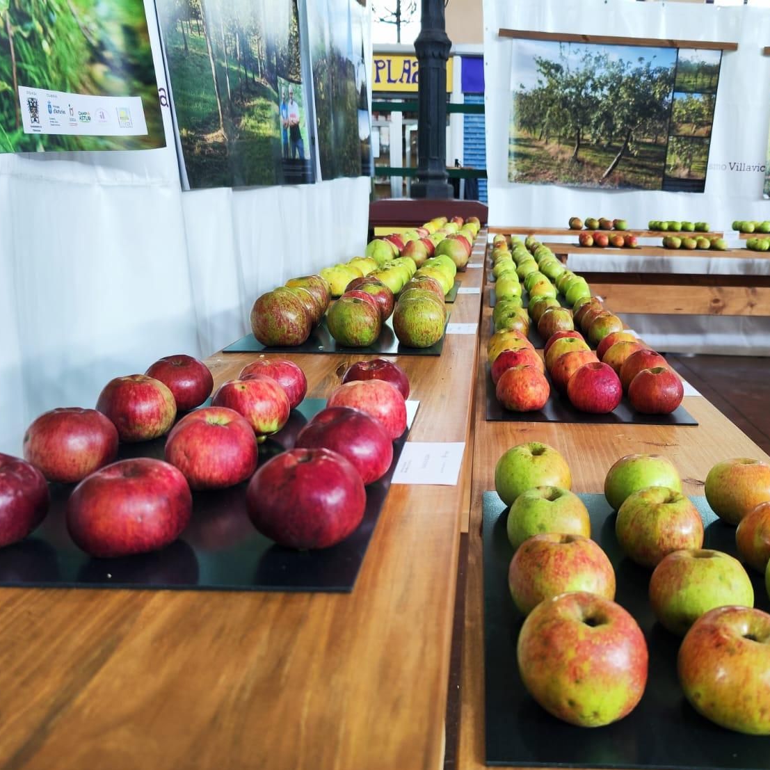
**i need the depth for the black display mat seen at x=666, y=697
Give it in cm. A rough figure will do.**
57

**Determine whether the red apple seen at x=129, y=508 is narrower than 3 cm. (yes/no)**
no

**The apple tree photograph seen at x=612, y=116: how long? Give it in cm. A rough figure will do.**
81

